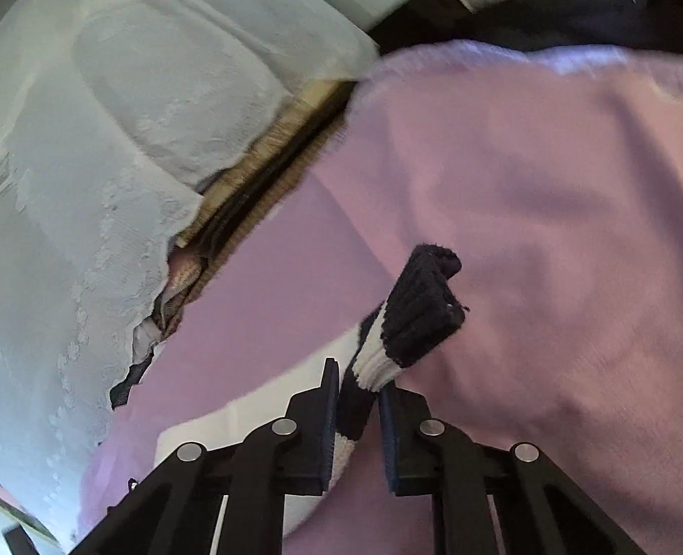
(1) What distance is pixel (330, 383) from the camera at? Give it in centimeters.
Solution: 9.9
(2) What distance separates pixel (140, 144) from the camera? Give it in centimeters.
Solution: 41.3
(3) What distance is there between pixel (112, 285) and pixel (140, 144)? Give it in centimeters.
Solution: 27.3
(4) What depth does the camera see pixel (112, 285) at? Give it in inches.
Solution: 19.3
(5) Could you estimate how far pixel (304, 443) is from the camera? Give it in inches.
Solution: 2.9
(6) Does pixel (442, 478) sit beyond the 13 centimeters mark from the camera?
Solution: no
